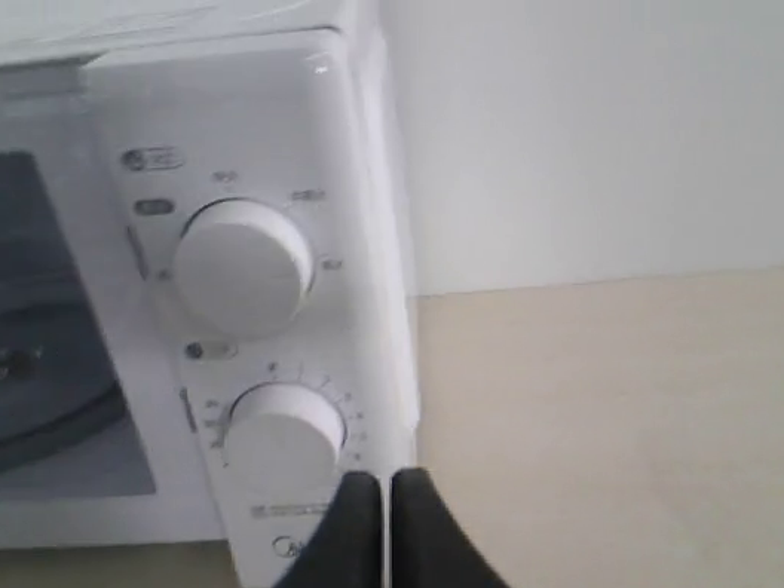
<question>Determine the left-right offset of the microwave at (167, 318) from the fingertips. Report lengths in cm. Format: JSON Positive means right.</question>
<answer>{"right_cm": -7.6}</answer>
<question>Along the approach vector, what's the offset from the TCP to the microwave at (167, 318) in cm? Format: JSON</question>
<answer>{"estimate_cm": 14.6}</answer>
